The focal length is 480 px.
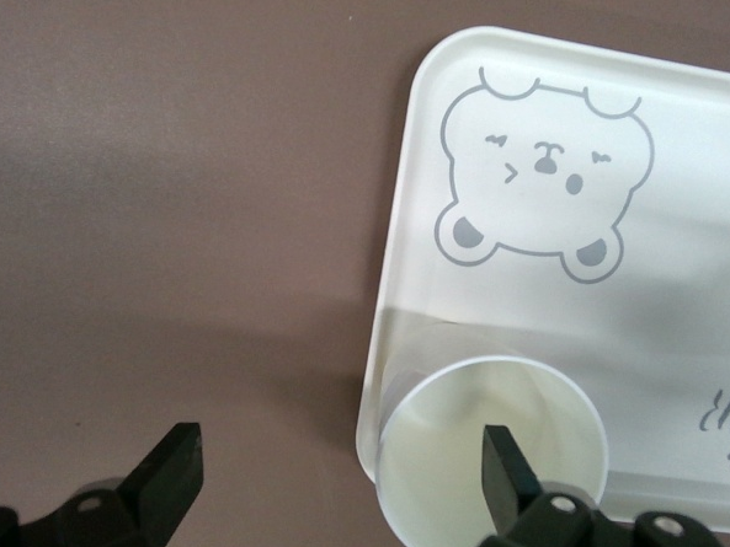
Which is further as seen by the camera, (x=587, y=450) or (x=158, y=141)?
(x=158, y=141)

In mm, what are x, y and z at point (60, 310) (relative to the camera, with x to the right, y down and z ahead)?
(-142, 17, 223)

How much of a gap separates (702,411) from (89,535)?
0.904 ft

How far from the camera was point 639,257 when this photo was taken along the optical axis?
231 mm

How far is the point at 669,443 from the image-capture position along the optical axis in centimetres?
24.6

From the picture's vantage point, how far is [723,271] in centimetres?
23.4

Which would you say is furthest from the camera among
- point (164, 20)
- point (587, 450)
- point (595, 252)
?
point (595, 252)

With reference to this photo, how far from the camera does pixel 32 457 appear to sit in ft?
0.765

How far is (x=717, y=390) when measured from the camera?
0.243m

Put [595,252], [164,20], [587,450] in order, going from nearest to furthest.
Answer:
[587,450] < [164,20] < [595,252]

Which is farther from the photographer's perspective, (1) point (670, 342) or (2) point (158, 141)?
(1) point (670, 342)

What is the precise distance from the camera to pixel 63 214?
0.713 ft

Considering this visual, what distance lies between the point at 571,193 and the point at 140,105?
0.662 ft

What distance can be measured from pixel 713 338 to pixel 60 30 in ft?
1.117

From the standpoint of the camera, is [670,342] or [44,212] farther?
[670,342]

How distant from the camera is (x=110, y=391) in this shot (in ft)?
0.755

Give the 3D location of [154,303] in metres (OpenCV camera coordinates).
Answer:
(-0.099, 0.014, 0.225)

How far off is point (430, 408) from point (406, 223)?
9.1 cm

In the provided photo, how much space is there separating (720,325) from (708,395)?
0.037 metres

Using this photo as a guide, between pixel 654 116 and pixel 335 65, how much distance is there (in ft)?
0.496

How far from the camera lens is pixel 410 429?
0.739ft

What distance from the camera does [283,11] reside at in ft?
0.686

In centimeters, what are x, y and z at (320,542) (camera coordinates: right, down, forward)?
(-2.3, 14.0, 24.7)
